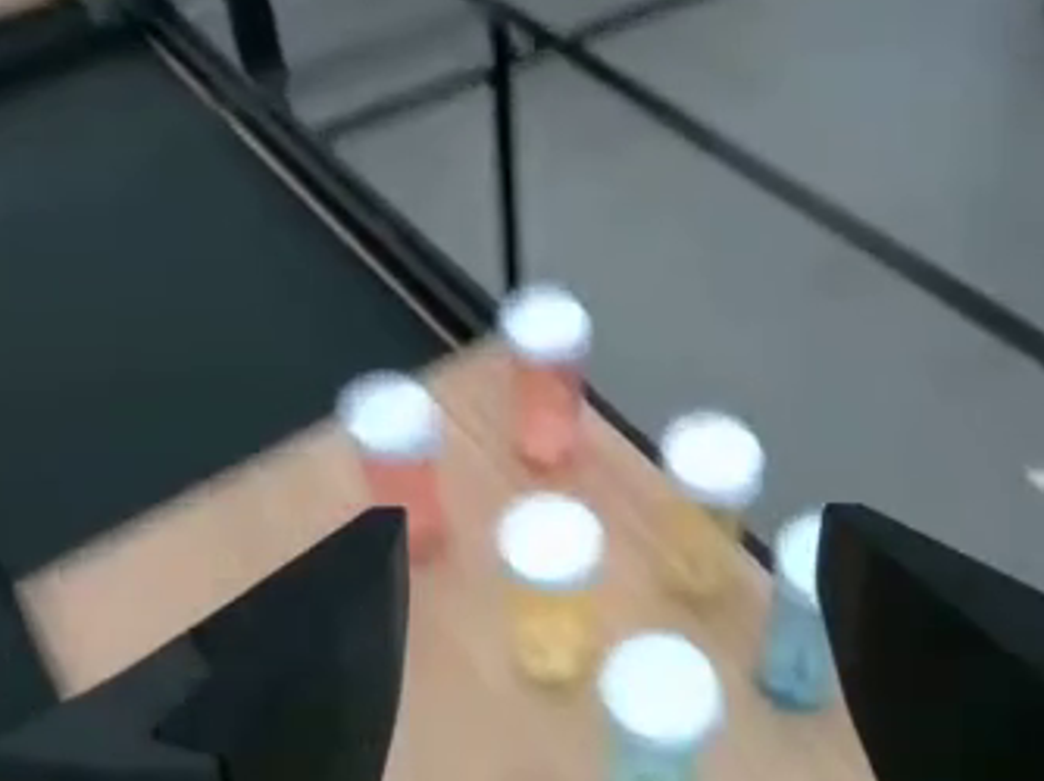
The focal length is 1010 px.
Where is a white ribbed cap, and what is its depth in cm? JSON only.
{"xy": [389, 413], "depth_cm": 29.0}
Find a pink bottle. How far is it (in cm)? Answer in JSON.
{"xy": [548, 323], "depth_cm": 31.3}
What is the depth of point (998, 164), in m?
2.004
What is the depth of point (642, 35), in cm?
237.6
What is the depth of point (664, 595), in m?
0.314
